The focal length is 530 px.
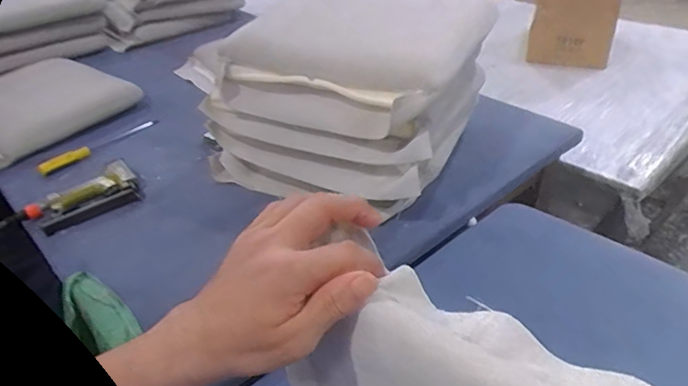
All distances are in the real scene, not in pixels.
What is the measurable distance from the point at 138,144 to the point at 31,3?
795 millimetres

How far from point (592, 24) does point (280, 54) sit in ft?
4.29

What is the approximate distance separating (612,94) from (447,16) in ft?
2.75

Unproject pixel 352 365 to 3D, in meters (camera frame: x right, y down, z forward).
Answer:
(0.007, 0.127, 0.388)

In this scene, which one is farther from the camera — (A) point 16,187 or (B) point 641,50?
(B) point 641,50

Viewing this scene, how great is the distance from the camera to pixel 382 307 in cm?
34.2

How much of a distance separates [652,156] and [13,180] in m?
1.53

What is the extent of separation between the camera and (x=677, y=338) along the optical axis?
34.01 inches

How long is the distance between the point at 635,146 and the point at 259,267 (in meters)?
1.37

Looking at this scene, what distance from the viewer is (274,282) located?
333mm

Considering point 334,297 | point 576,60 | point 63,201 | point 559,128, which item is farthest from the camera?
point 576,60

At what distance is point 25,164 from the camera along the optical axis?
112.8 centimetres

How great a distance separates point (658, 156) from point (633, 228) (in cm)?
19.9

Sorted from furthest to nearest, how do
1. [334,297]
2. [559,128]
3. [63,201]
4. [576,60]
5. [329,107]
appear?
[576,60]
[559,128]
[63,201]
[329,107]
[334,297]

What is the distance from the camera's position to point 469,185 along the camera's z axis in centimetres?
105.8

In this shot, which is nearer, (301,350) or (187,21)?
(301,350)

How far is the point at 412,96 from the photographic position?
822 mm

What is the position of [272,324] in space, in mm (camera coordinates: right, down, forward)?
(-45, 83, 333)

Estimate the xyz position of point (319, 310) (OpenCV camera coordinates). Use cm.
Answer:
(-1.5, 7.4, 33.5)

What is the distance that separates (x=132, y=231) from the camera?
1.01 metres

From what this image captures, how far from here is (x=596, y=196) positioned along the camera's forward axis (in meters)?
2.45

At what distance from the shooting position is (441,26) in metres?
1.07

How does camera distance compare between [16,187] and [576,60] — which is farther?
[576,60]
